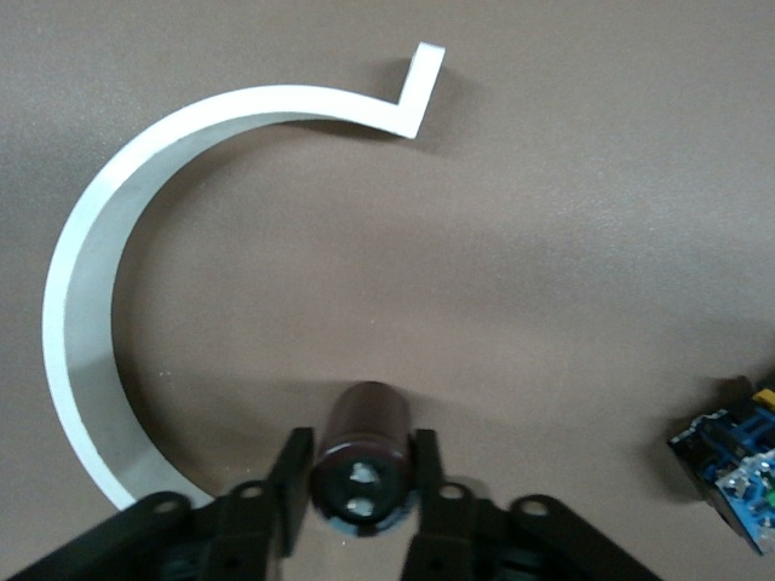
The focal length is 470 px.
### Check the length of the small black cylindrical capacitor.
Approximately 5 cm.

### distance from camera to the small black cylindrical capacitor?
Approximately 13 cm.

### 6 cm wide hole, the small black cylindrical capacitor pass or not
Yes.

